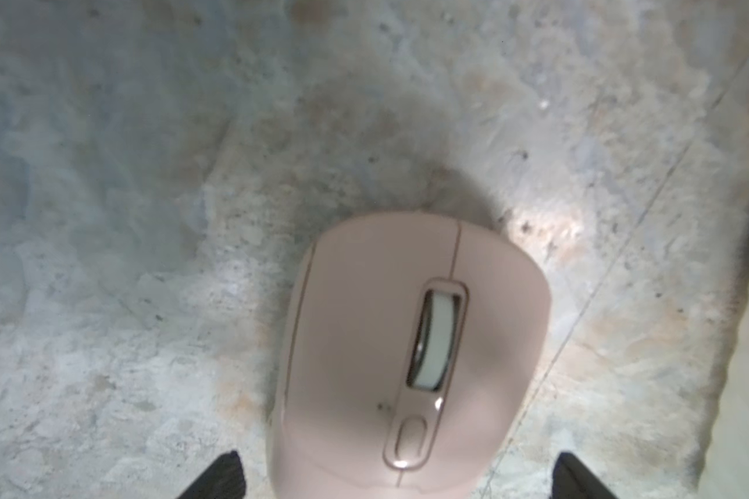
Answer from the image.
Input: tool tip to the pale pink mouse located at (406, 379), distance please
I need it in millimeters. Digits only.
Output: 26
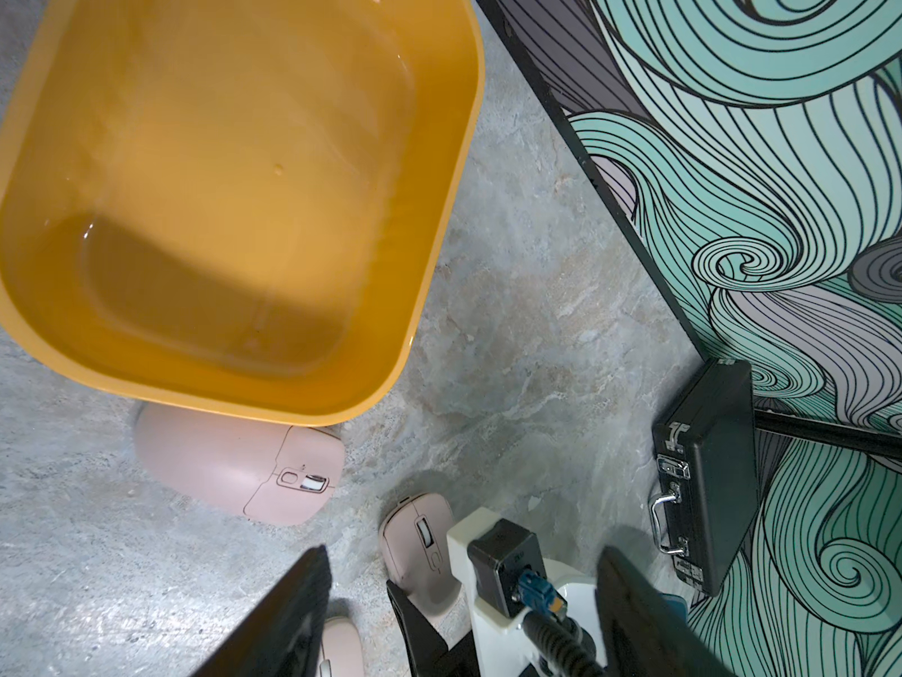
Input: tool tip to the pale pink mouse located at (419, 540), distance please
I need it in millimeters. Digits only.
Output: 216
